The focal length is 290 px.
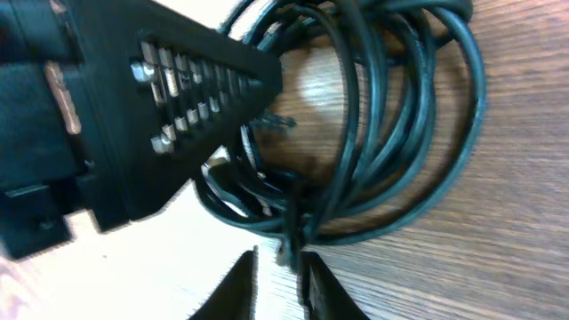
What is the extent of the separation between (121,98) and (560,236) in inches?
5.63

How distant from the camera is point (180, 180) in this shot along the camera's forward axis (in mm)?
94

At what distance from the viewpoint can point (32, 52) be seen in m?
0.066

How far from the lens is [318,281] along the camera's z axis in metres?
0.079

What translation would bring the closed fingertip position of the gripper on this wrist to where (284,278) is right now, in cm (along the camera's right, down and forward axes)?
(0.2, 3.0, 6.1)

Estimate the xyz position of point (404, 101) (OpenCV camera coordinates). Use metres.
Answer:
(0.052, -0.024, 0.121)

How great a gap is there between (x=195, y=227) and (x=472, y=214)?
168mm

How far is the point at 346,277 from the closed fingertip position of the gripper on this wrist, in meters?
0.057

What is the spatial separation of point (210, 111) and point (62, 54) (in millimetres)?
46

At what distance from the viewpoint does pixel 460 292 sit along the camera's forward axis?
0.361ft

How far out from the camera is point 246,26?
0.198 m

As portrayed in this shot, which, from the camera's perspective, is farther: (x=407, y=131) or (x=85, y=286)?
(x=85, y=286)

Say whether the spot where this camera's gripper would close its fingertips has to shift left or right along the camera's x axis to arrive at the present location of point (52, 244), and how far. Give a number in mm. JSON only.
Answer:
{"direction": "left", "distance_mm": 57}

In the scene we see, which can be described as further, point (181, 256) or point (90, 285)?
point (90, 285)

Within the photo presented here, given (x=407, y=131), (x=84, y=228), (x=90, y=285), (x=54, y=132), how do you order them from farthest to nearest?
(x=84, y=228), (x=90, y=285), (x=407, y=131), (x=54, y=132)

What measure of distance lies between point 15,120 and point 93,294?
28.9cm

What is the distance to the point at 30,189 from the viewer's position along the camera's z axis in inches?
2.58

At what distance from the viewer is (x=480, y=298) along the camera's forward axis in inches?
4.19

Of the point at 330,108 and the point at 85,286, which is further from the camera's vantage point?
the point at 85,286

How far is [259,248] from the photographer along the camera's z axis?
0.169 meters

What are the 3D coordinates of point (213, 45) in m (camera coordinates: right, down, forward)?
(-0.023, -0.039, 0.098)

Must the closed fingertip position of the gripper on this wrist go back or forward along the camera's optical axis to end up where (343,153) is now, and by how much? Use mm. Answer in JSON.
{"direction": "forward", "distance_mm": 19}

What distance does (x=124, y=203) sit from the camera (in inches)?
3.12

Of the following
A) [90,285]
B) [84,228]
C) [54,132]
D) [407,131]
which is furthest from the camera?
[84,228]

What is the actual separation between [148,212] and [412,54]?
11.3 cm

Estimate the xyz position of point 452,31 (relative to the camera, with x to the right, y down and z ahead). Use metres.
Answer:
(0.066, -0.050, 0.111)

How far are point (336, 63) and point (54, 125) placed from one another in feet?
0.423
